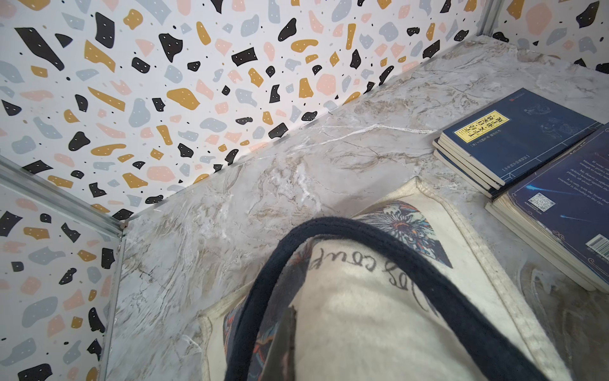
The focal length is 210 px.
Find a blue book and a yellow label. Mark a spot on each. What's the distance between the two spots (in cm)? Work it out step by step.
Blue book: at (521, 131), depth ≈ 36.1 cm
Yellow label: at (493, 119), depth ≈ 38.4 cm
Offset in the image plane ≈ 3.7 cm
Depth offset = 38.4 - 36.1 = 2.3 cm
Straight-line distance = √(offset in the image plane² + depth offset²) = √(3.7² + 2.3²) = 4.4 cm
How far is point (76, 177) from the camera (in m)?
0.491
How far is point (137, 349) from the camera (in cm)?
38.9
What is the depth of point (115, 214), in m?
0.588
